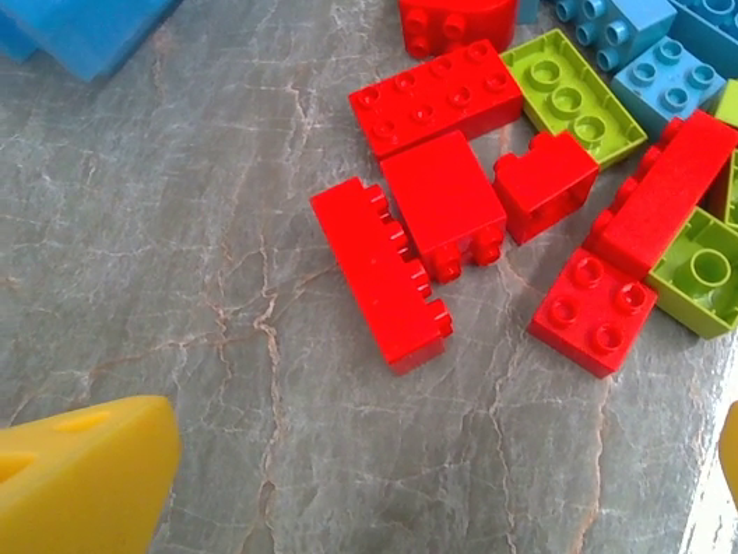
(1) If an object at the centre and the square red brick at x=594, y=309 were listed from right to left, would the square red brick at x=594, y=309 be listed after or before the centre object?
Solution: before
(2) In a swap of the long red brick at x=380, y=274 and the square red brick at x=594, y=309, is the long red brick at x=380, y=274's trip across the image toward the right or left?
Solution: right
